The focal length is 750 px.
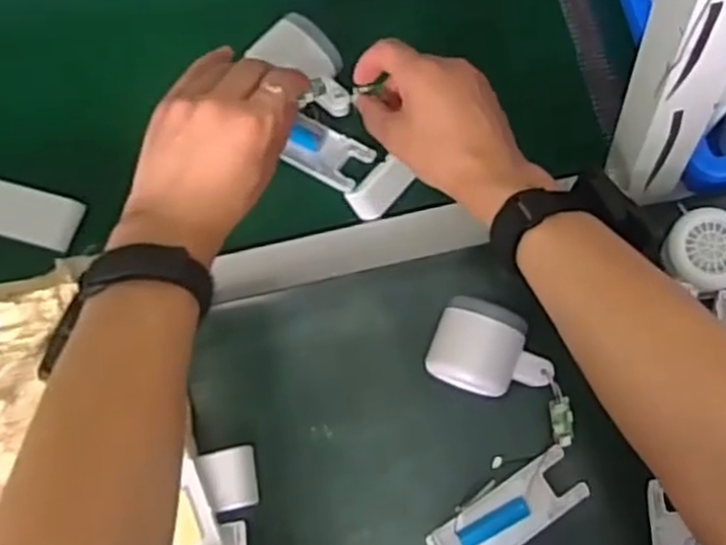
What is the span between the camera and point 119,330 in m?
0.427

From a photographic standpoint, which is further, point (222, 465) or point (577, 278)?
point (222, 465)

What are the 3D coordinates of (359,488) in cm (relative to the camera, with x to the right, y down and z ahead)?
(0.2, 14.6, 54.1)

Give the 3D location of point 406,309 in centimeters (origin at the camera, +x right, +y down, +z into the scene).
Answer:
(3.4, 2.6, 55.0)

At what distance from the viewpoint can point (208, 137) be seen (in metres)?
0.484

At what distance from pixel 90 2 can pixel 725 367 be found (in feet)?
2.027

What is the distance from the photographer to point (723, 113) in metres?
0.516

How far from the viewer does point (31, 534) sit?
0.356 metres

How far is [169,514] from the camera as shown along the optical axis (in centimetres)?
39.2

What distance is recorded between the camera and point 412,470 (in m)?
0.536

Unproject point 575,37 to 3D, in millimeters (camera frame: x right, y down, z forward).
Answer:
(181, -201, 612)

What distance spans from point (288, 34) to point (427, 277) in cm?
21.8

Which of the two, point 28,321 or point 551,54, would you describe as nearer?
point 28,321

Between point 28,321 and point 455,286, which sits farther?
point 455,286

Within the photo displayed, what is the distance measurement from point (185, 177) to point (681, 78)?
296 mm

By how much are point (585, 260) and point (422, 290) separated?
0.167m

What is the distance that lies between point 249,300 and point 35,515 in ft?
0.812

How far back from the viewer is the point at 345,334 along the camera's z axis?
560 mm

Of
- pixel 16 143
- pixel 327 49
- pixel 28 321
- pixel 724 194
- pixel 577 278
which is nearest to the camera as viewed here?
pixel 577 278

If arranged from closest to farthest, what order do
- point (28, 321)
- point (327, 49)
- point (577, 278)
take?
point (577, 278) < point (28, 321) < point (327, 49)

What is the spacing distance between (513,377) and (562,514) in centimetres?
9.6

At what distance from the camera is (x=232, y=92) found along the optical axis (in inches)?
19.24

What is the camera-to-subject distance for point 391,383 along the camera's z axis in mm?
548
